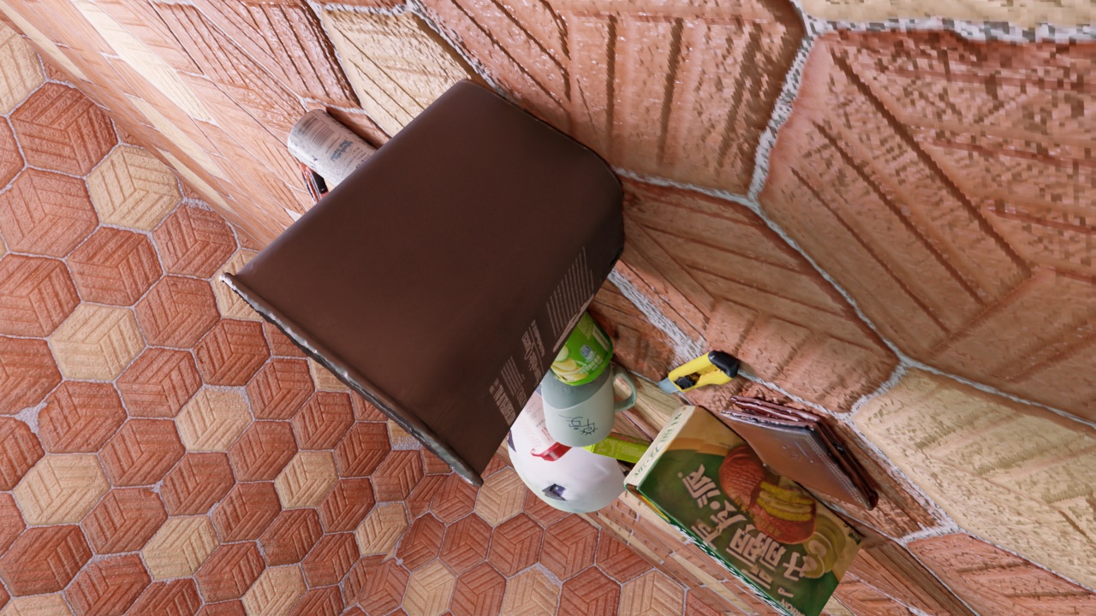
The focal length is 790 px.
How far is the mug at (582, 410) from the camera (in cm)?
91.7
